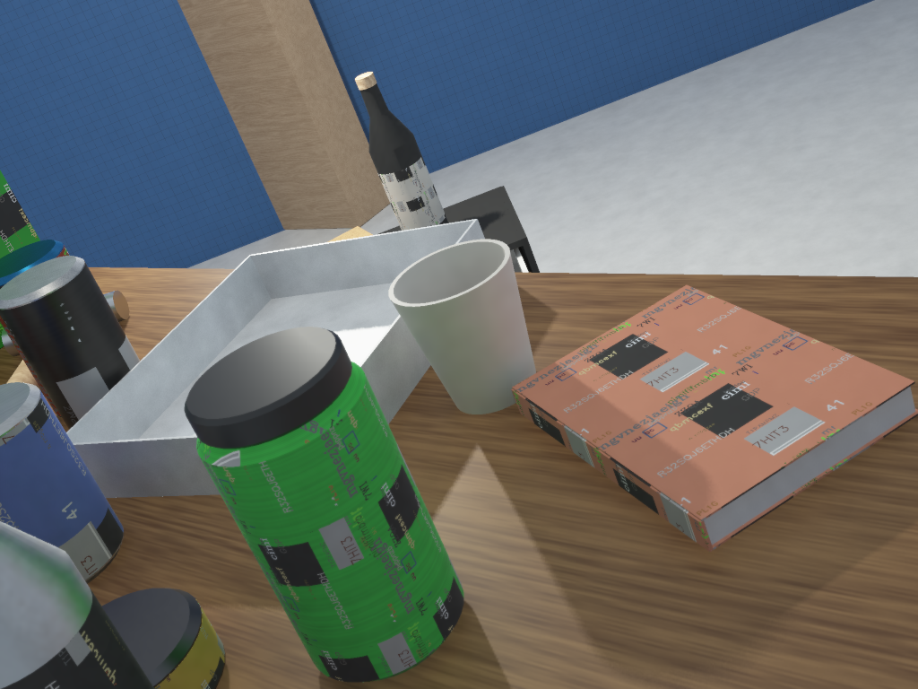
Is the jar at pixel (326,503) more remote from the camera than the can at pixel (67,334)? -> No.
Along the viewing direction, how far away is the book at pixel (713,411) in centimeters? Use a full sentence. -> The depth at the book at pixel (713,411) is 59.4 cm.
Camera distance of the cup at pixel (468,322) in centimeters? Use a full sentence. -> From the viewpoint of this photo, the cup at pixel (468,322) is 66.8 cm away.
